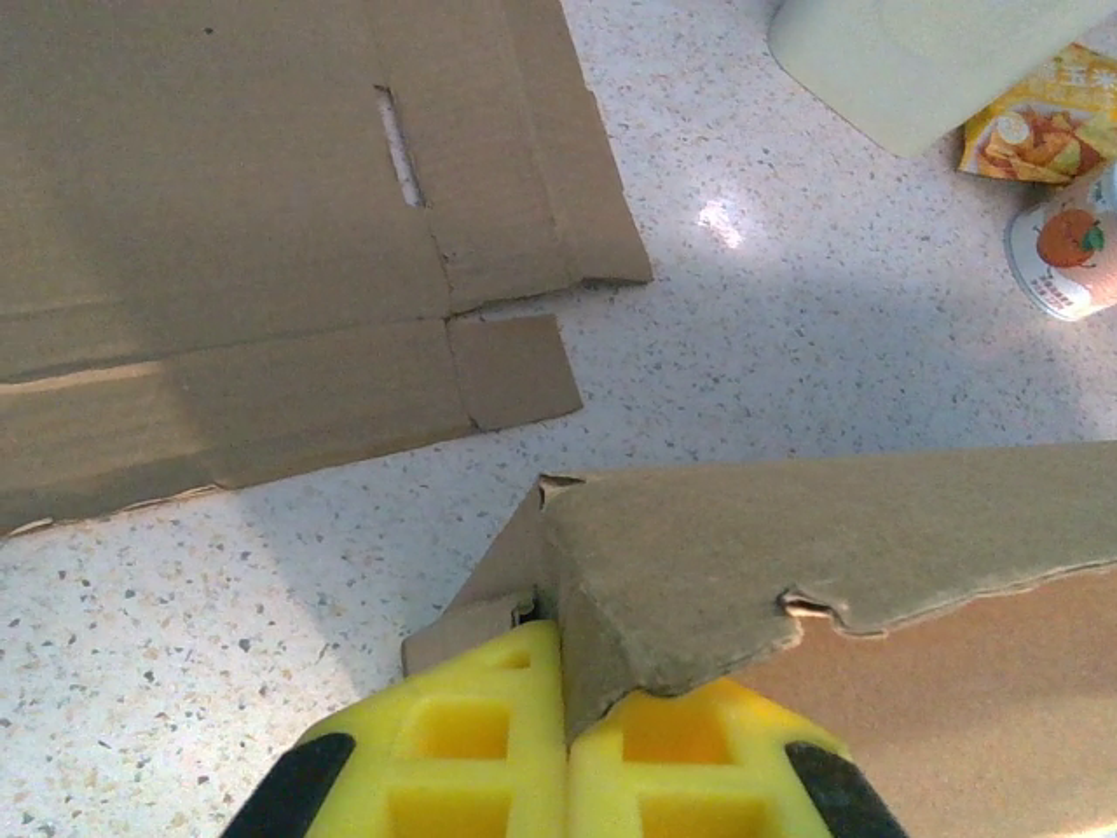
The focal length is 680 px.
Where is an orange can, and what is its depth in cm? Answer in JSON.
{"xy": [1060, 243], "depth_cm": 37.7}
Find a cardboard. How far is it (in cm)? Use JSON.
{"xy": [681, 576], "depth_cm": 8.2}
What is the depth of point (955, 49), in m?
0.334
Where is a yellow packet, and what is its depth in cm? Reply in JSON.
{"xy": [1049, 130], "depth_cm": 40.4}
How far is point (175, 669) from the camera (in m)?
0.212
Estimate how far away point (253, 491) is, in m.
0.234
